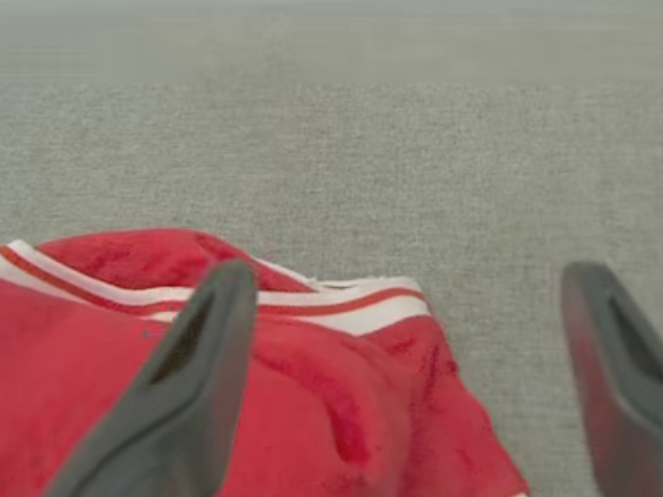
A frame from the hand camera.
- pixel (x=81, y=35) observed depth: 42.1 centimetres
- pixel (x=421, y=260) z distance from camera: 26.6 centimetres
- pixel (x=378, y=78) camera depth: 34.8 centimetres
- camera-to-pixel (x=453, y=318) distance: 24.7 centimetres
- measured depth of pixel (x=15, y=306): 19.0 centimetres
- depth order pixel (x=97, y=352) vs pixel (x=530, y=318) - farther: pixel (x=530, y=318)
